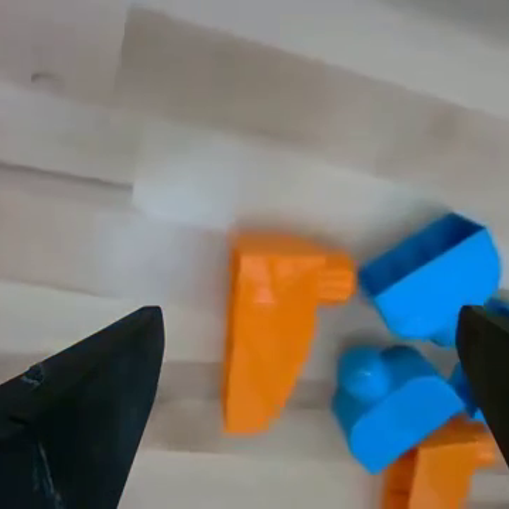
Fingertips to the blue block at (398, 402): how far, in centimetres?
about 15.2 centimeters

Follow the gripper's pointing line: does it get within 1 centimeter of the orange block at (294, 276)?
no

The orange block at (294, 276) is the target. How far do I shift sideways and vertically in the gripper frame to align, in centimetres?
0.3 centimeters left, 2.8 centimeters down

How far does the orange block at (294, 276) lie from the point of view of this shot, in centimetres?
about 20.7 centimeters

